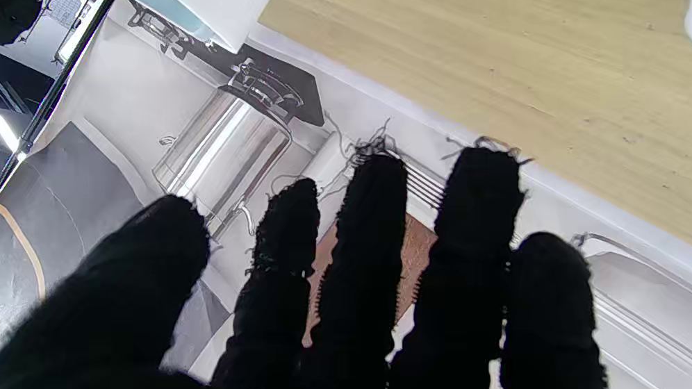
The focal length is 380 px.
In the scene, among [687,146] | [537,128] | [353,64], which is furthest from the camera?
[353,64]

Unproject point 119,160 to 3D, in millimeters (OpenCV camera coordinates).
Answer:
(-519, -78, 836)

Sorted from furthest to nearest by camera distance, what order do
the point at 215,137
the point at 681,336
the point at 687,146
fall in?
the point at 215,137, the point at 681,336, the point at 687,146

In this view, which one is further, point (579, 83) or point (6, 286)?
point (6, 286)

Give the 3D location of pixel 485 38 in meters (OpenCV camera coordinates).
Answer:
(0.100, -0.112, 0.280)

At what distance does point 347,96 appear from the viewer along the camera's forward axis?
0.643 m

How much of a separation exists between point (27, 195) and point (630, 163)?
1216 mm

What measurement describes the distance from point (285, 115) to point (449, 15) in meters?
0.457

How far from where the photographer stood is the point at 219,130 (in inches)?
29.61

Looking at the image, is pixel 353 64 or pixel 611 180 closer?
pixel 611 180

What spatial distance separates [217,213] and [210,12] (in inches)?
20.61

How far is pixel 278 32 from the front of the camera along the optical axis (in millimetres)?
694

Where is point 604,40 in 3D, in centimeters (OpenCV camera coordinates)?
(13.8, -8.2, 21.0)

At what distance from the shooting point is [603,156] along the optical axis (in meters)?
0.336

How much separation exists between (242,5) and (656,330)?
1.730 feet

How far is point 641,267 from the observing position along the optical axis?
44.9cm

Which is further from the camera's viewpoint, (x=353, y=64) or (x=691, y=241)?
(x=353, y=64)

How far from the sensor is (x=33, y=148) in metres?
0.961

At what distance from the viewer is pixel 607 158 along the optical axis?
33.5cm

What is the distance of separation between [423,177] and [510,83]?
0.232m

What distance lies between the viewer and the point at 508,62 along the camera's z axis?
292 mm

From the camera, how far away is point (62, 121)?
0.942 metres

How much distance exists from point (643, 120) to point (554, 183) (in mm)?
217
